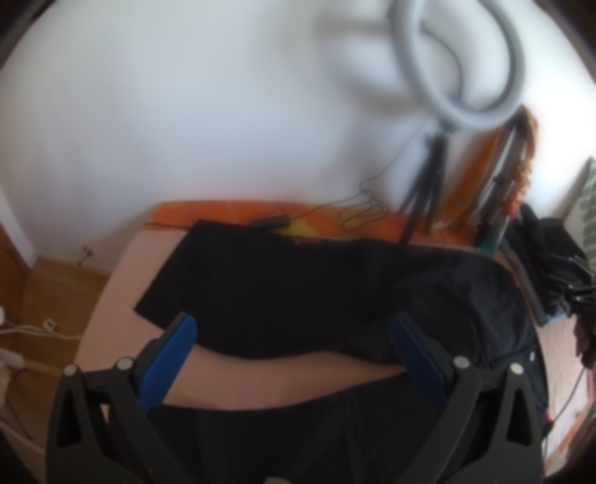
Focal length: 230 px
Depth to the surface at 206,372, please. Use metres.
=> 0.218 meters or so.
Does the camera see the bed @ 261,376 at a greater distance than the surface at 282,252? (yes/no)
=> No.
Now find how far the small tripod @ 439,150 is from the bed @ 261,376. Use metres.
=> The distance is about 0.389 meters.
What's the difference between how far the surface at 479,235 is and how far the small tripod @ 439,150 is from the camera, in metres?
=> Looks like 0.093 meters.
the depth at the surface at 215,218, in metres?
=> 0.406 meters, roughly.
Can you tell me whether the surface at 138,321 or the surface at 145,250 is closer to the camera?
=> That would be the surface at 138,321.
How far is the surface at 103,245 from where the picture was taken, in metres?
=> It's roughly 0.579 meters from the lens.
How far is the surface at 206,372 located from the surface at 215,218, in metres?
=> ~0.276 meters
